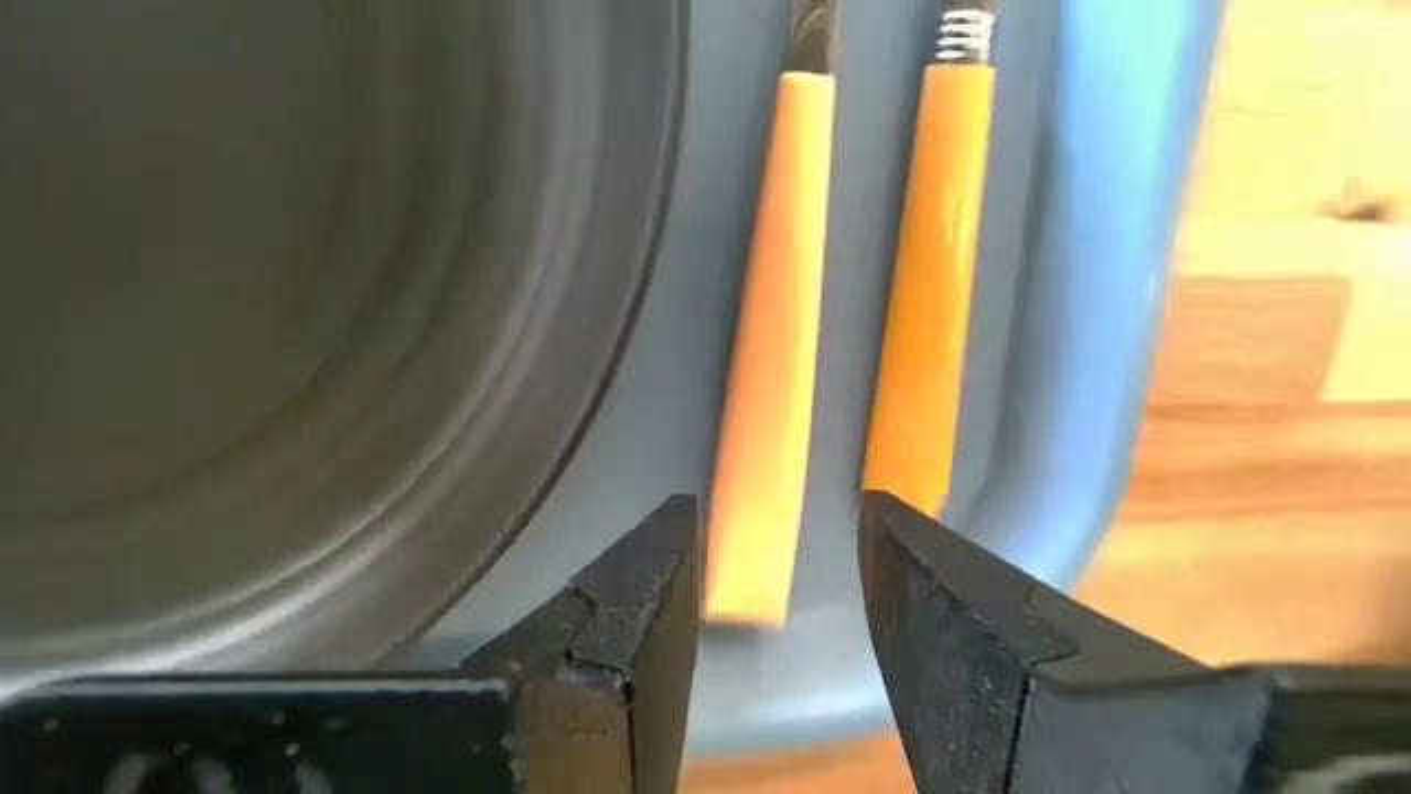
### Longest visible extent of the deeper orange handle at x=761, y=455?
approximately 11.0 cm

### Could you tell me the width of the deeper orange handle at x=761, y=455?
approximately 1.6 cm

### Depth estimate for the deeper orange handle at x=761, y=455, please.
approximately 14.4 cm

